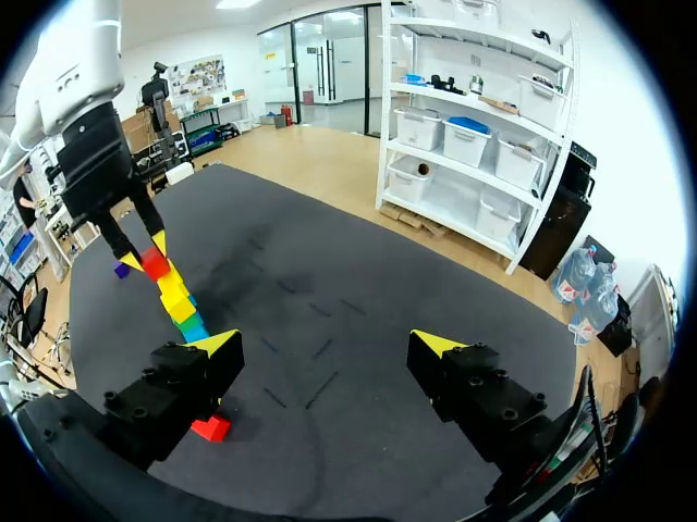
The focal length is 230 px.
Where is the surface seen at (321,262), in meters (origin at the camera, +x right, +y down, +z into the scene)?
(-0.021, 0.015, 0.382)

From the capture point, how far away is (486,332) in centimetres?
27.2

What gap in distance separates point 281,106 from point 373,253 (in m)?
4.23

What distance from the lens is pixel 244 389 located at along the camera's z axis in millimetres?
230

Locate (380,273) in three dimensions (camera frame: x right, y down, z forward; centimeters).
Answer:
(7.3, 3.1, 36.1)

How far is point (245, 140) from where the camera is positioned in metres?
3.21

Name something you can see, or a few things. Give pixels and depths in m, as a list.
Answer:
- loose red cube (212, 427): 0.167 m

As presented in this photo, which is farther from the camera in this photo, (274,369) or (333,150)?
(333,150)

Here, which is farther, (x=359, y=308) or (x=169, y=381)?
(x=359, y=308)

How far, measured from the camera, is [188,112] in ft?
8.59

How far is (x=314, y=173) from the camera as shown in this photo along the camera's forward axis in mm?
2215

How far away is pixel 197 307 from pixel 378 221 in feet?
4.82

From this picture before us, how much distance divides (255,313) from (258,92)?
447.6cm

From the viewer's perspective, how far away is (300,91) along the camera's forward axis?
331.4cm

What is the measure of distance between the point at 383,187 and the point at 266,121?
3346 millimetres

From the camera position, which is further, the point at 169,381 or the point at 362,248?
the point at 362,248

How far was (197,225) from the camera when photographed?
0.47 metres

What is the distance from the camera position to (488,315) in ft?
0.95
